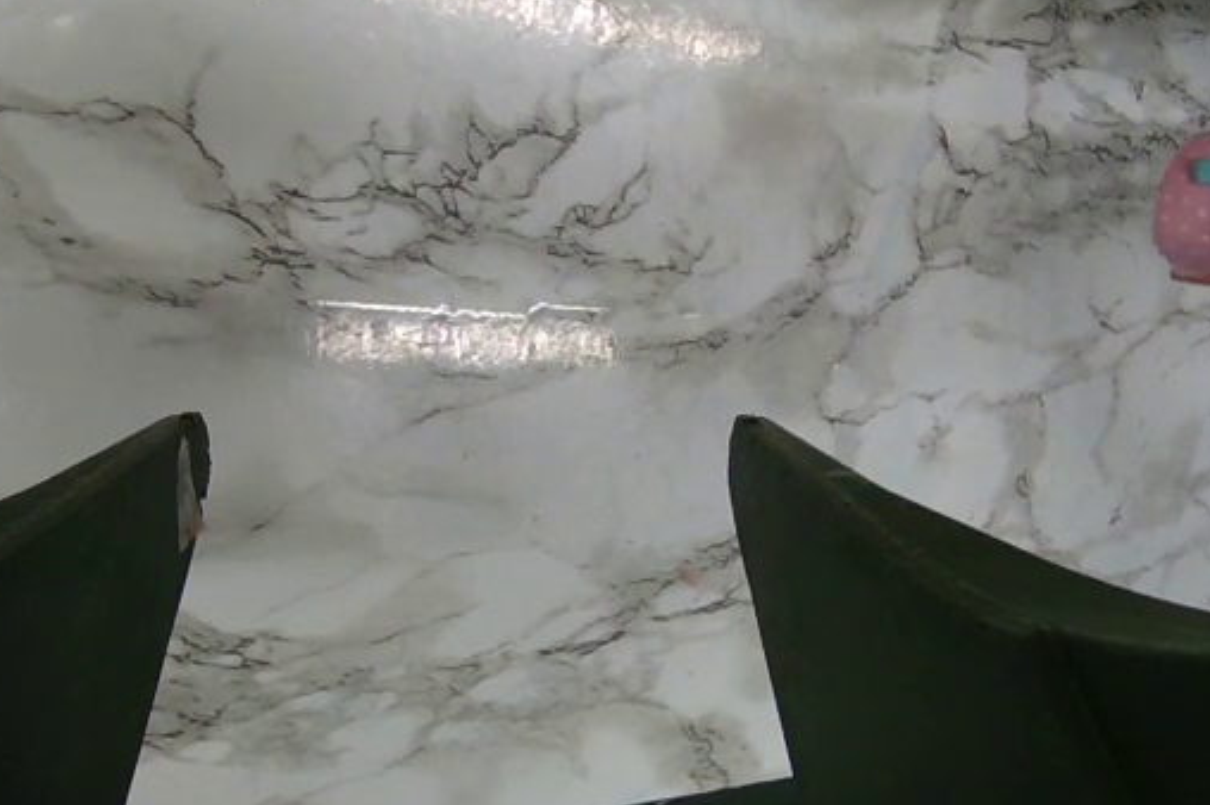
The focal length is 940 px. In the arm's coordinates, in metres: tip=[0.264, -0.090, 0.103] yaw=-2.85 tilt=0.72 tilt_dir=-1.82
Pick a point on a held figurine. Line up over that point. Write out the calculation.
Held figurine: at (1208, 206)
Where the gripper would land: (326, 308)
Offset right in the image ≈ 0.187 m
Offset up in the image ≈ 0.024 m
Image right, in the arm's axes = (cos(yaw), sin(yaw)) = (cos(-2.85), sin(-2.85)) = (-0.958, -0.287)
Image up, in the arm's axes = (-sin(yaw), cos(yaw)) = (0.287, -0.958)
Move = offset right × image right + offset up × image up = 0.187 × (-0.958, -0.287) + 0.024 × (0.287, -0.958) = (-0.172, -0.077) m
Goal = tip + move = (0.264, -0.090) + (-0.172, -0.077) = (0.092, -0.167) m
Length of the move = √((-0.172)² + (-0.077)²) = 0.188 m
Lined up already (within 0.02 m)? 0.188 ≥ 0.02, so no
